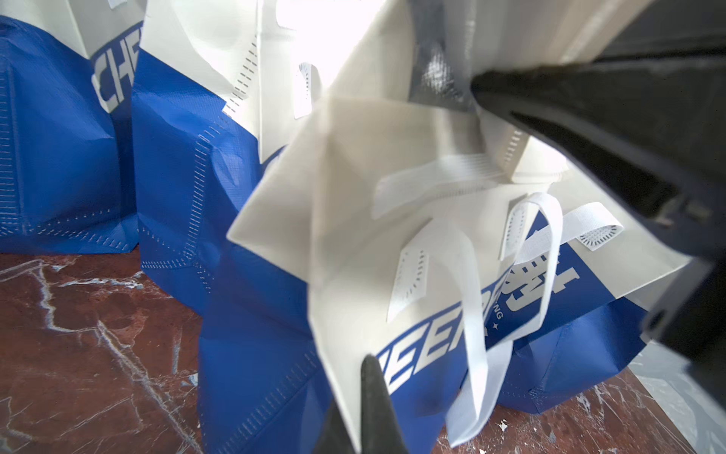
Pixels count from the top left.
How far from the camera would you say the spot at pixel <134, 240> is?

10.0 in

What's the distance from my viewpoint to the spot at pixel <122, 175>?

8.1 in

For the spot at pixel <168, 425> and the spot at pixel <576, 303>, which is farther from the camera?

The spot at pixel <576, 303>

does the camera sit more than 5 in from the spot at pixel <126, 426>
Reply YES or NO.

YES

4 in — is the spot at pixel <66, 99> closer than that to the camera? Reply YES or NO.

NO

